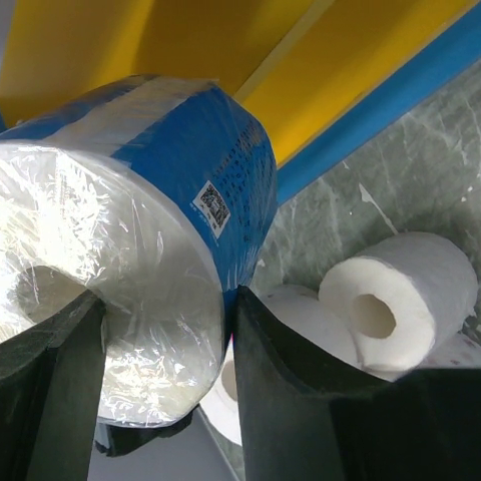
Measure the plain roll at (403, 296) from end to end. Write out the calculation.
Actual span ≈ 12.5 cm
Endpoints: (351, 331), (465, 255)
Span in pixels = √((465 − 351)² + (331 − 255)²) = 137 px
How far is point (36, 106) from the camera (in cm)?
35.8
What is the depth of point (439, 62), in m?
0.365
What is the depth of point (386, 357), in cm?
36.7
